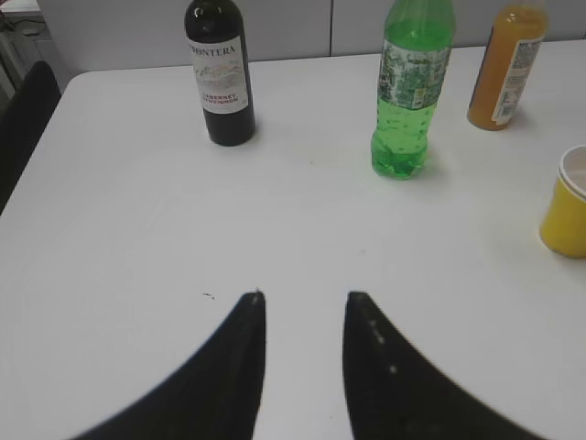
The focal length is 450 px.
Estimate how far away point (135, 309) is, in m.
0.398
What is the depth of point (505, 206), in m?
0.481
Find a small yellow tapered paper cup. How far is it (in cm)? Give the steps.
Position in the image: (566, 206)
Endpoints: (562, 155), (562, 255)
Size in pixels = 255 - 155 = 100 px
Actual size ≈ 9.6 cm
Distance = focal length · actual size / size in pixels = 450 · 9.6 / 100 = 43.2 cm
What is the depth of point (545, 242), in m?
0.442
